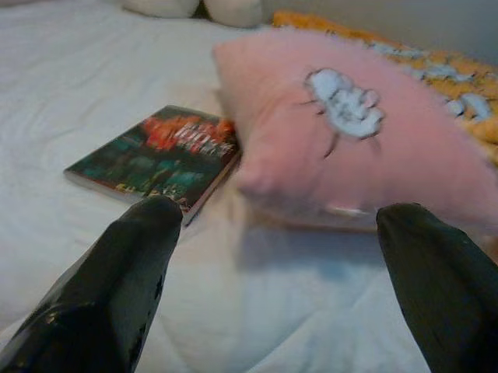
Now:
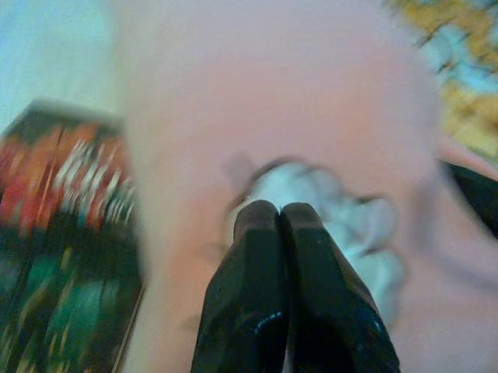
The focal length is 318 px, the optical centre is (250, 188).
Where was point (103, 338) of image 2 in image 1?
[191, 192]
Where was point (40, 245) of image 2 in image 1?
[164, 156]
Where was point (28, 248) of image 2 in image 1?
[159, 156]
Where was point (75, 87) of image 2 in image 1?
[188, 104]
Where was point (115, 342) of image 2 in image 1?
[198, 195]
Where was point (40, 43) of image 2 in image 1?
[172, 86]
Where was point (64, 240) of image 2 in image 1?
[177, 156]
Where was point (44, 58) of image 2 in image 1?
[173, 92]
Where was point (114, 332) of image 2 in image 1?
[198, 191]
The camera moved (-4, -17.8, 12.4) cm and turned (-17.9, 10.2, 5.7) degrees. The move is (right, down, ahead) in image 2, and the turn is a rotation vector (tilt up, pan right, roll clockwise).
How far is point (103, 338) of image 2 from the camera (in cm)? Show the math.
Match in image 1: (191, 192)
Lens distortion: small
Without the rotation = (191, 192) rotated by (17.9, -10.2, -5.7) degrees = (121, 97)
Shift in y = 97 - 338 = -241 px
Pixels from centre = 97 - 188 = -91 px
Depth = (focal length * move down - pixels from centre * move ahead) / shift = (318 * (-17.8) - (-91) * 12.4) / (-241) = (-5660.4 - (-1128.4)) / (-241) = -4532 / (-241) = 18.8 cm
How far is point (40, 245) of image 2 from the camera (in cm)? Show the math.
Match in image 1: (164, 156)
Lens distortion: small
Without the rotation = (164, 156) rotated by (17.9, -10.2, -5.7) degrees = (80, 56)
Shift in y = 56 - 245 = -189 px
Pixels from centre = 56 - 188 = -132 px
Depth = (focal length * move down - pixels from centre * move ahead) / shift = (318 * (-17.8) - (-132) * 12.4) / (-189) = (-5660.4 - (-1636.8)) / (-189) = -4023.6 / (-189) = 21.3 cm
